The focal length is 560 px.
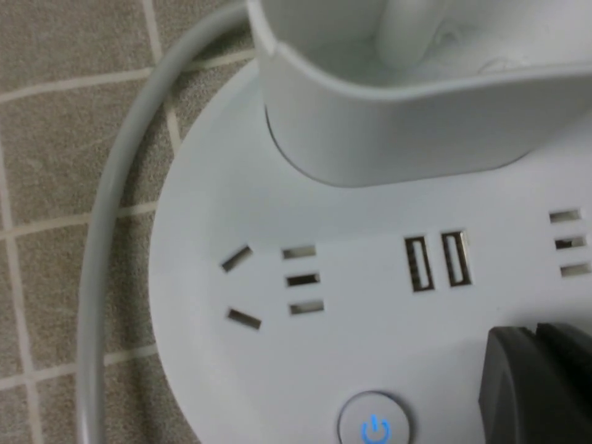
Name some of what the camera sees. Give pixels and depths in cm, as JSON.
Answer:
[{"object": "cup", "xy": [417, 124], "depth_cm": 9.2}, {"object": "blue power sign", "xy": [374, 425], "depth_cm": 12.2}]

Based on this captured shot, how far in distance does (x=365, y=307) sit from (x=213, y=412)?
42 millimetres

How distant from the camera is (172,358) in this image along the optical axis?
0.128 metres

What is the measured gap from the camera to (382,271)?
12.8 cm

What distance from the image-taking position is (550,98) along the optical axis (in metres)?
0.092

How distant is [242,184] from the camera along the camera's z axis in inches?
5.15

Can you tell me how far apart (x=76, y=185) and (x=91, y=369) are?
0.051 meters

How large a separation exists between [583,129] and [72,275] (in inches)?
5.42

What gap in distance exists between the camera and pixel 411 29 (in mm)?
127

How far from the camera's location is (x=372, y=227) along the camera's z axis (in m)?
0.130

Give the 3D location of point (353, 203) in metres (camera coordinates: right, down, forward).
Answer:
(0.013, -0.004, 0.130)

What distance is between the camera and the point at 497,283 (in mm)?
128

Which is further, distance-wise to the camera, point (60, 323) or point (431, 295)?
point (60, 323)

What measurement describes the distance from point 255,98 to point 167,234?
38mm

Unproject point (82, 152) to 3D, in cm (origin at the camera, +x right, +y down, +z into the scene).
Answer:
(-6.0, -2.0, 16.1)

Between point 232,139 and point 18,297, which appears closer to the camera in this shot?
point 232,139

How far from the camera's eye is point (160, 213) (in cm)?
13.2

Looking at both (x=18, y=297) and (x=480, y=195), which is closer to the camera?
(x=480, y=195)
